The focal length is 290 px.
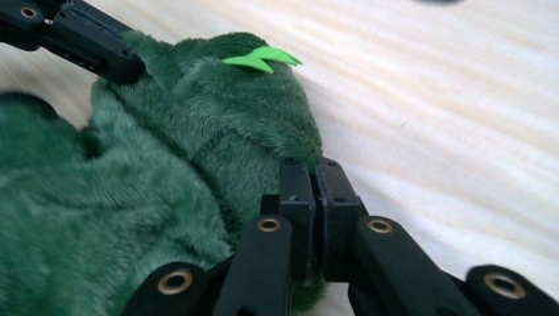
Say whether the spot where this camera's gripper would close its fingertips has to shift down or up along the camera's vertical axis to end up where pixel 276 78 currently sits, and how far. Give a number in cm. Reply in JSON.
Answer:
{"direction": "up", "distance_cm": 3.9}

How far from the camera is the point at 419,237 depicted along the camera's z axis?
0.413ft

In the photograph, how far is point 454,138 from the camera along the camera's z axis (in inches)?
5.82

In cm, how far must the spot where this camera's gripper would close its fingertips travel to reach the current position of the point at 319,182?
2.3

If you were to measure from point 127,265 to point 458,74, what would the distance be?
19.1 centimetres

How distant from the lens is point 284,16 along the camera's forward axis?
208 millimetres

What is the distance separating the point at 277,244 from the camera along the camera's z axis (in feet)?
0.205

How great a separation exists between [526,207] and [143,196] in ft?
0.526

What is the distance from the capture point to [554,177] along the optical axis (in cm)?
13.3

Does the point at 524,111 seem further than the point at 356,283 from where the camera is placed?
Yes

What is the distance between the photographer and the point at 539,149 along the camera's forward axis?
0.460 feet

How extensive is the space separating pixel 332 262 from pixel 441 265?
0.233 ft

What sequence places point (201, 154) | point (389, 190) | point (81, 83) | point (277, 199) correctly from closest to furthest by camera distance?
point (277, 199)
point (201, 154)
point (389, 190)
point (81, 83)

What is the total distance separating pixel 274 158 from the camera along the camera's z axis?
10.3cm

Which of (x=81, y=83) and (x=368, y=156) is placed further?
(x=81, y=83)

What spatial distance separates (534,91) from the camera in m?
0.157

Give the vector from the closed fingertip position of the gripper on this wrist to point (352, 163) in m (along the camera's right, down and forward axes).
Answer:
(0.029, -0.003, 0.034)

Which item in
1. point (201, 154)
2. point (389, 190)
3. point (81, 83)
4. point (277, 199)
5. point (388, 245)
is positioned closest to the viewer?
point (388, 245)

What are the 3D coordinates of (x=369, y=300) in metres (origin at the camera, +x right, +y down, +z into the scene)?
(0.020, 0.032, 0.064)

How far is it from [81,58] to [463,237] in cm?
19.5

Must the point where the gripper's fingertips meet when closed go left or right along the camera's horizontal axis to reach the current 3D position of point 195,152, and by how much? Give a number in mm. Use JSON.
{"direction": "left", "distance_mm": 40}

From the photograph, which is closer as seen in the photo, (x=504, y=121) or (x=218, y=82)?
(x=218, y=82)

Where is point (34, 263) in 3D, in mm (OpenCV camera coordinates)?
(-89, 39, 104)

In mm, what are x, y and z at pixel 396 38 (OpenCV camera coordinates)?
(77, -78, 187)

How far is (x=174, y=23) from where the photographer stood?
0.217 metres

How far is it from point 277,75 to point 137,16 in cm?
17.4

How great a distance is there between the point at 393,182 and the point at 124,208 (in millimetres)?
116
